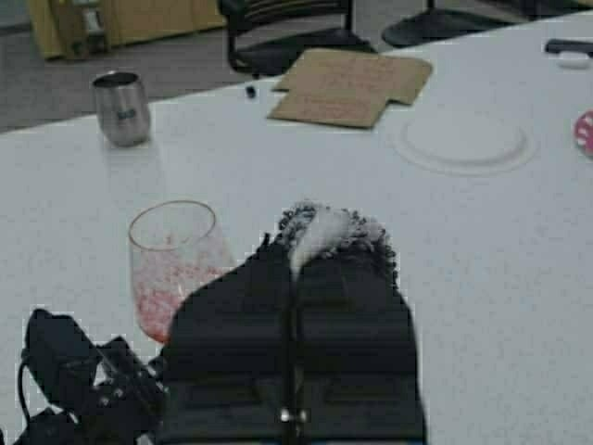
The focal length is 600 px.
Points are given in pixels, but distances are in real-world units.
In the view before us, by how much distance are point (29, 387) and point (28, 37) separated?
13.752 ft

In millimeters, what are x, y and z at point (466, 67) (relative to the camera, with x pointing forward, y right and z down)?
(1157, 284, -278)

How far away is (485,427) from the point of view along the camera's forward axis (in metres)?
0.500

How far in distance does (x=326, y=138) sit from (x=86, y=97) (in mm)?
2639

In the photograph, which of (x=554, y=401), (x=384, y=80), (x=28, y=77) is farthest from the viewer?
(x=28, y=77)

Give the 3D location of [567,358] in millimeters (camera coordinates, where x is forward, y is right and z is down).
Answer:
(557, 231, 139)

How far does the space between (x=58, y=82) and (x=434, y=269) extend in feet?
10.820

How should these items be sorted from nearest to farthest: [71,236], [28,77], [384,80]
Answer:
[71,236], [384,80], [28,77]

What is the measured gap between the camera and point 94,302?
64.8 cm

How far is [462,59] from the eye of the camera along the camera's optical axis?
1.192m

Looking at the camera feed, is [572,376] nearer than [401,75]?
Yes

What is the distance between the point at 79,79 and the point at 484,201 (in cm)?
319.1

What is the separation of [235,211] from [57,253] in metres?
0.222

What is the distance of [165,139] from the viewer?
95.8cm

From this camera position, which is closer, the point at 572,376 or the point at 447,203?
the point at 572,376

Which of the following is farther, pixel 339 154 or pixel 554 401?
pixel 339 154

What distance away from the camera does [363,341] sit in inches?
3.89

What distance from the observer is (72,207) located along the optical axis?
0.807m

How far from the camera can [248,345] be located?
9.6 cm

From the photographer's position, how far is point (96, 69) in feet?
11.651

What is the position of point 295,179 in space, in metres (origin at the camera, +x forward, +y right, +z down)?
(0.842, -0.036, -0.043)

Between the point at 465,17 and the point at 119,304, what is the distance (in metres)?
1.980

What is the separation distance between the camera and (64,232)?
0.759 meters
